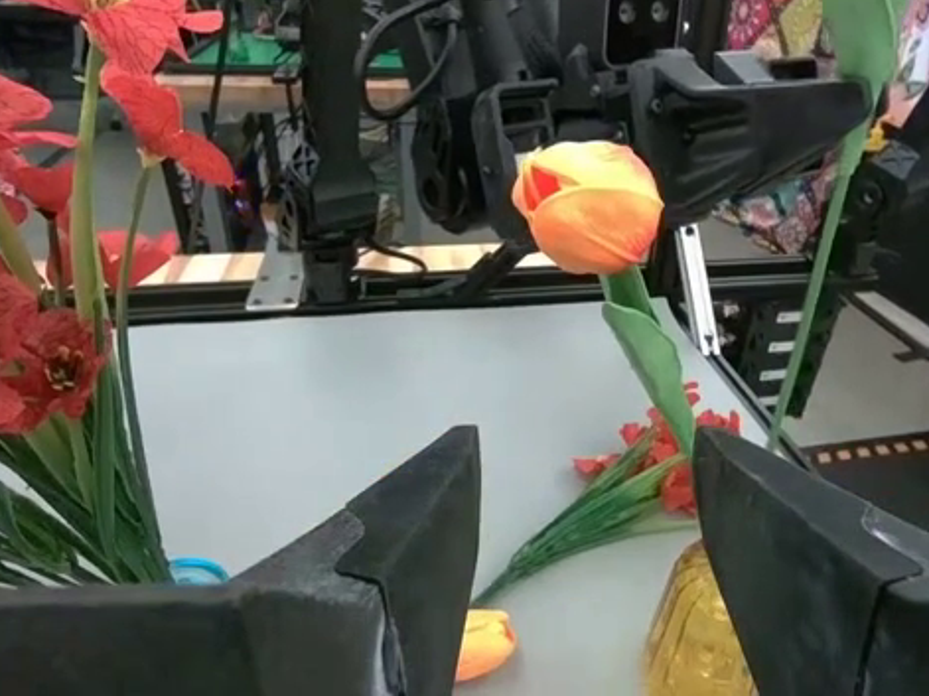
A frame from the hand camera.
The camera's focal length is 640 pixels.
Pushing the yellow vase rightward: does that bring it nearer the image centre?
No

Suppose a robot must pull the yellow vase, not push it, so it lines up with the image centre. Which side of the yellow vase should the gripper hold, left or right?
Left

